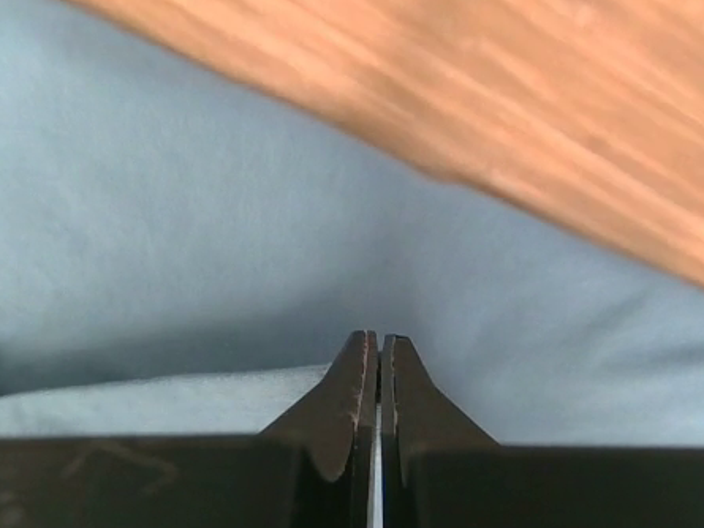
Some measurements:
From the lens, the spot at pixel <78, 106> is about 177 millimetres away.
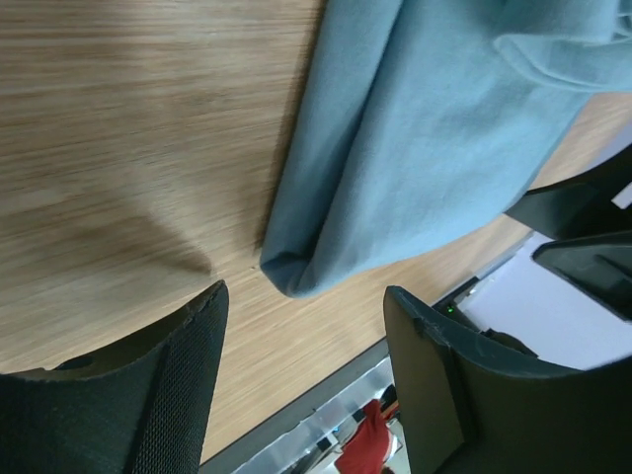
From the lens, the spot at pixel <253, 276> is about 172 millimetres away.
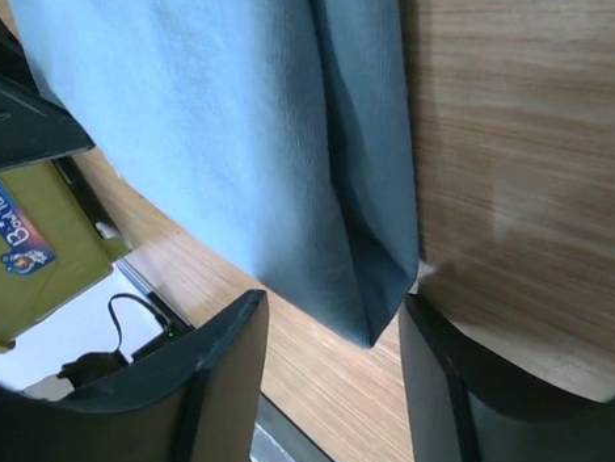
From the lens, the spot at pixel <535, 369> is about 118 millimetres away.
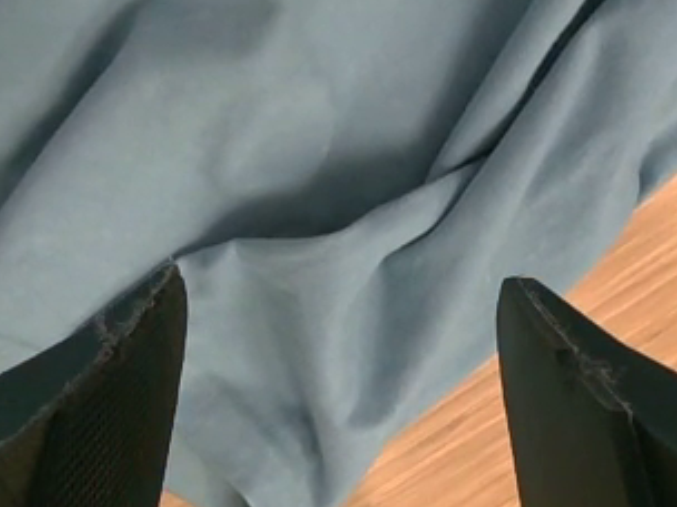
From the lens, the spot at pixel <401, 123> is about 268 millimetres away.
